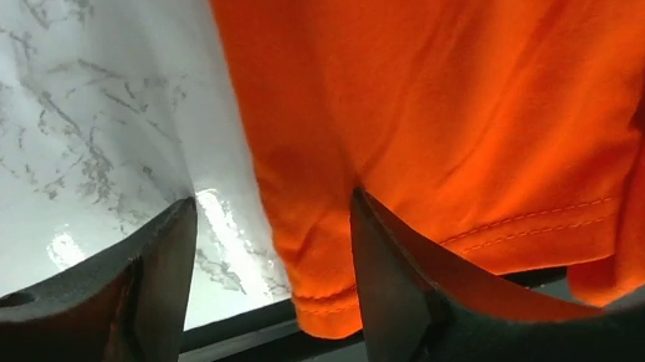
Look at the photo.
For alignment with the orange cloth @ x=435, y=11, what lateral step should the arm take? Reply in plain English. Something like 4 cm right.
